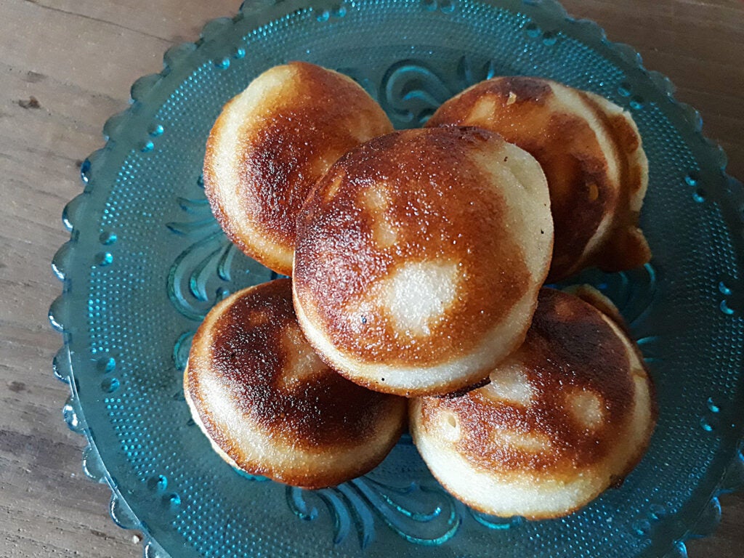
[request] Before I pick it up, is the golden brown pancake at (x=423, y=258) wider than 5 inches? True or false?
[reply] False.
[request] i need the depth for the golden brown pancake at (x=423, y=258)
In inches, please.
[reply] 6.8 inches.
